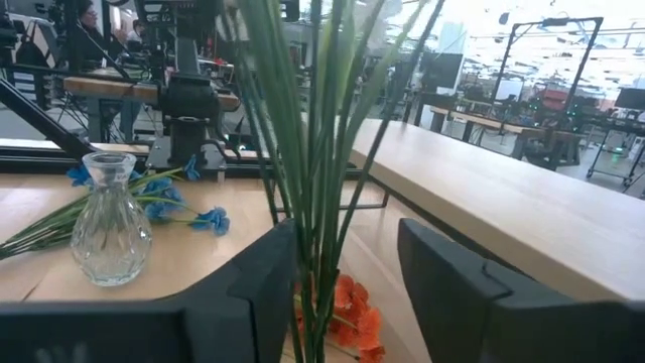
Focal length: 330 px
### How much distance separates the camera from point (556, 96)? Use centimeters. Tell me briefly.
327.1 cm from the camera.

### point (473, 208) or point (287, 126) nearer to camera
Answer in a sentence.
Point (287, 126) is nearer the lens.

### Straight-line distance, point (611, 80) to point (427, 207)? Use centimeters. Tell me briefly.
Around 424.9 cm.

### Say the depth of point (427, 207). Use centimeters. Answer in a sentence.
I'd estimate 19.0 cm.

